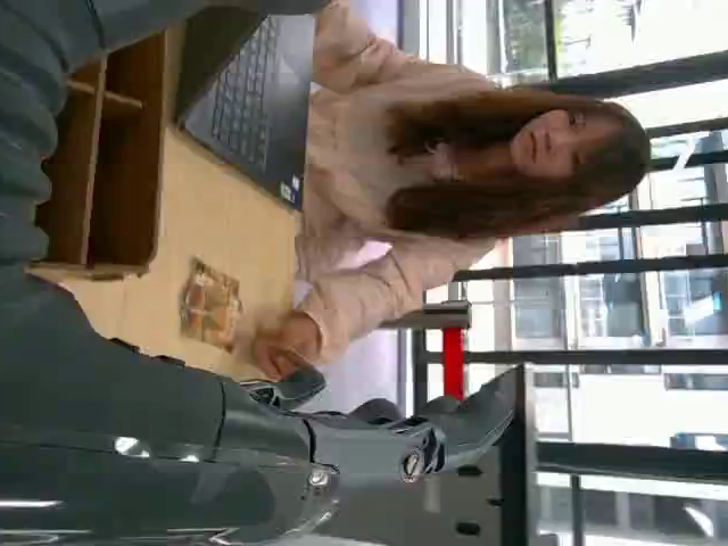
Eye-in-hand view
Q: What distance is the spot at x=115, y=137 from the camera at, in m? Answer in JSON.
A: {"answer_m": 0.313}
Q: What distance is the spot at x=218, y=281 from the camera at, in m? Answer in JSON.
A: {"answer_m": 0.579}
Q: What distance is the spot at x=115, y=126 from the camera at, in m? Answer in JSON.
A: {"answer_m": 0.313}
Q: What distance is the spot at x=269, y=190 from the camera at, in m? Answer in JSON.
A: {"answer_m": 0.664}
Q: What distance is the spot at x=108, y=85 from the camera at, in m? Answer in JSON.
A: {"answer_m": 0.319}
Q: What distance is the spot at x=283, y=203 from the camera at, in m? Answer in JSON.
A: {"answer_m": 0.710}
